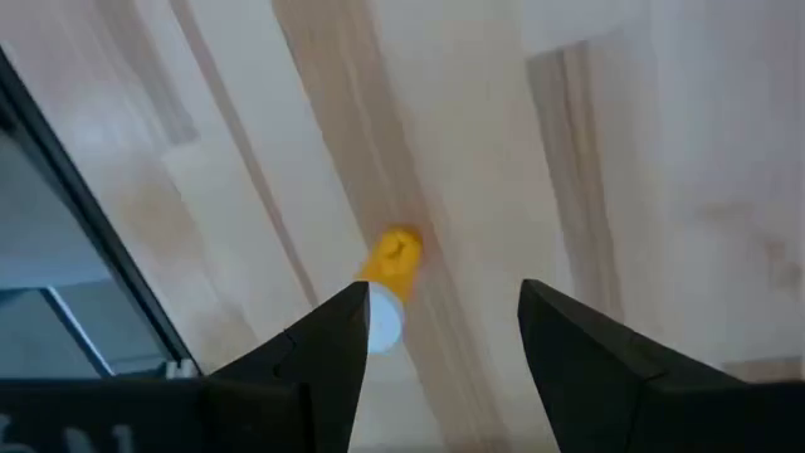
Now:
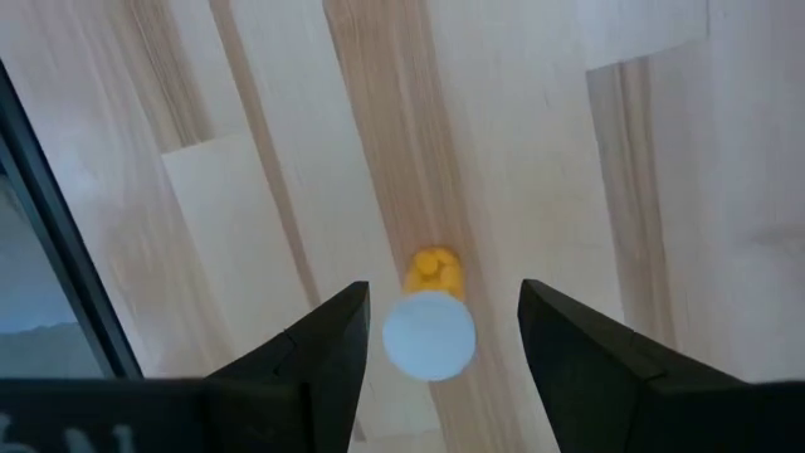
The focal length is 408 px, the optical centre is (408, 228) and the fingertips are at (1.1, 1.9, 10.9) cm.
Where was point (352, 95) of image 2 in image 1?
[311, 96]
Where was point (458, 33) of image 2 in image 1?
[400, 35]
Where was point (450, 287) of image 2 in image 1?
[411, 263]
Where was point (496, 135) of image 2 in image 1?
[443, 126]
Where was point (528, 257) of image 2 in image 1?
[483, 232]
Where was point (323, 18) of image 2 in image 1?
[278, 28]
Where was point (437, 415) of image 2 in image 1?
[413, 366]
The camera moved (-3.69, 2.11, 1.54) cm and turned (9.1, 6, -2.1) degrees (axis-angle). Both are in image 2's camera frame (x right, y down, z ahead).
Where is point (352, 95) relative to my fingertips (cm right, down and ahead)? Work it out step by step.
Match in image 1: (311, 96)
Lens distortion: small
Corrected for the turn = (311, 96) rotated by (-9.1, -6, 2.1) degrees = (273, 158)
Shift in x = 273 - 352 = -79 px
Pixels from centre = 273 - 408 = -135 px
Depth = (focal length * move right - pixels from centre * move ahead) / shift = (408 * (-3.69) - (-135) * 1.54) / (-79) = (-1505.52 - (-207.9)) / (-79) = -1297.62 / (-79) = 16.4 cm
Right of the camera = (x - centre x) * depth / focal length = (352 - 408) * 16.4 / 408 = -2.3 cm
Down from the camera = (y - centre y) * depth / focal length = (95 - 228) * 16.4 / 408 = -5.3 cm
From the fingertips = (right, down, depth) - fingertips = (-2.3, -5.3, 16.4) - (1.1, 1.9, 10.9) = (-3.4, -7.2, 5.5) cm
If I closed now, would that point be between the fingertips? no
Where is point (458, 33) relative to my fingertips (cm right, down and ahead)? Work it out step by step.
Match in image 1: (400, 35)
Lens distortion: small
Corrected for the turn = (400, 35) rotated by (-9.1, -6, 2.1) degrees = (364, 108)
Shift in x = 364 - 458 = -94 px
Pixels from centre = 364 - 408 = -44 px
Depth = (focal length * move right - pixels from centre * move ahead) / shift = (408 * (-3.69) - (-44) * 1.54) / (-94) = (-1505.52 - (-67.76)) / (-94) = -1437.76 / (-94) = 15.3 cm
Right of the camera = (x - centre x) * depth / focal length = (458 - 408) * 15.3 / 408 = 1.9 cm
Down from the camera = (y - centre y) * depth / focal length = (33 - 228) * 15.3 / 408 = -7.3 cm
From the fingertips = (right, down, depth) - fingertips = (1.9, -7.3, 15.3) - (1.1, 1.9, 10.9) = (0.8, -9.2, 4.4) cm
If I closed now, would that point be between the fingertips? no
